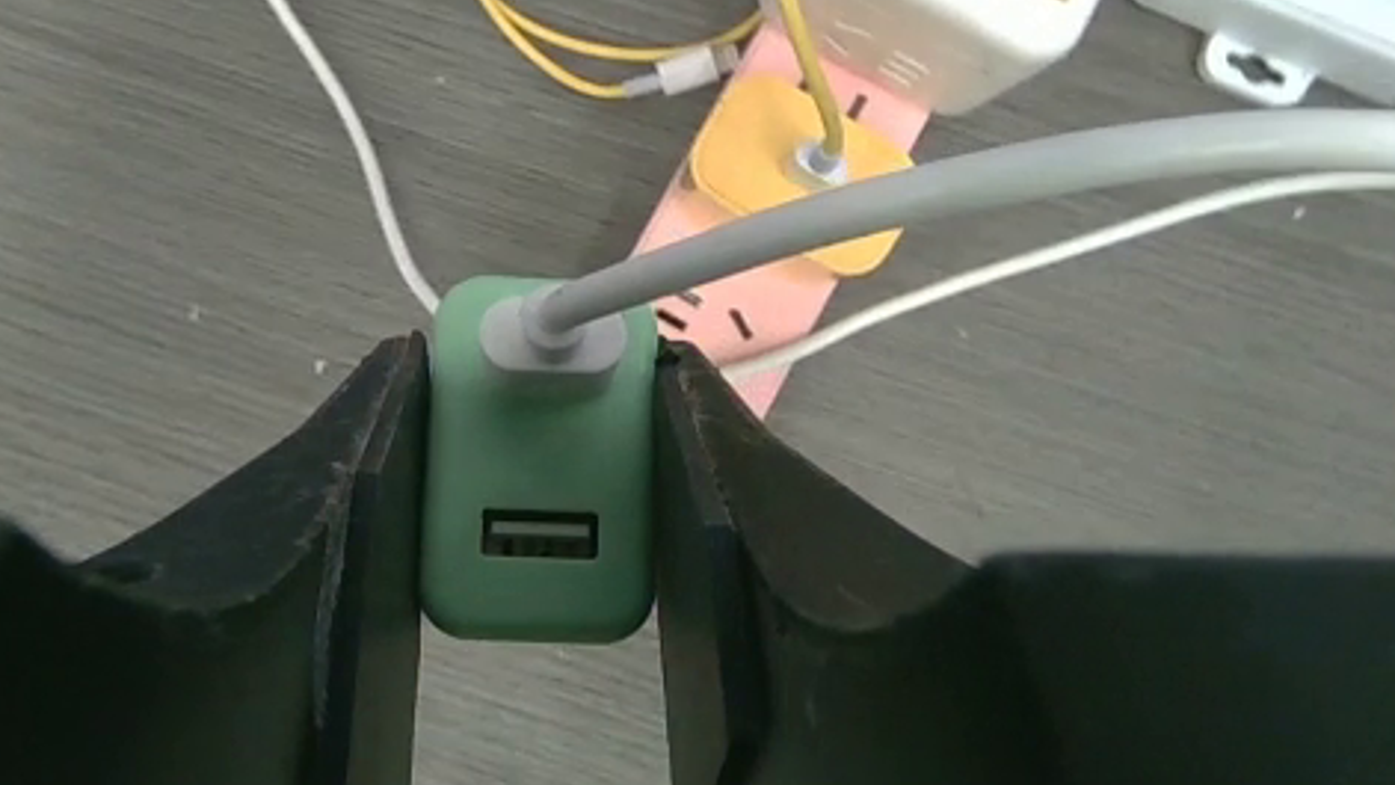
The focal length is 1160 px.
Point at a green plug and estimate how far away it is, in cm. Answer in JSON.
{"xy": [540, 502], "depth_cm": 12.6}
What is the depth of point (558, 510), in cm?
12.6
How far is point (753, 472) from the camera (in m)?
0.10
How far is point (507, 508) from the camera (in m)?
0.13
